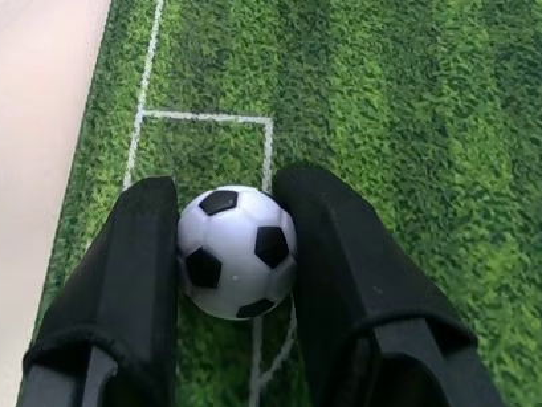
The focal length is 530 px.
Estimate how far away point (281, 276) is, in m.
0.081
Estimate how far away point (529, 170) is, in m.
0.111
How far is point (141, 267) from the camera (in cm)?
6.7
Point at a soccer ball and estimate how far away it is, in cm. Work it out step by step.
Position in the image: (237, 252)
Endpoints: (237, 186), (237, 320)
Span in the image = 320 - 186 = 134 px
Actual span ≈ 2.1 cm
Distance = focal length · actual span / span in the image = 530 · 2.1 / 134 = 8.3 cm
